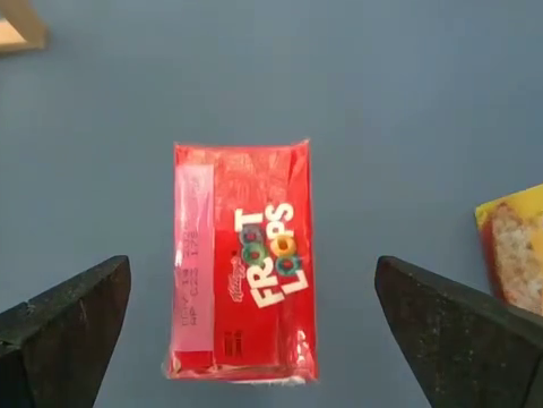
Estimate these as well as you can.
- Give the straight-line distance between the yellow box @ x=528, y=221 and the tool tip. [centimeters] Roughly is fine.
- 15cm
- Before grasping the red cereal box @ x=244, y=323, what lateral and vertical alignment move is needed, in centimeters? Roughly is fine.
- 0cm left and 1cm down
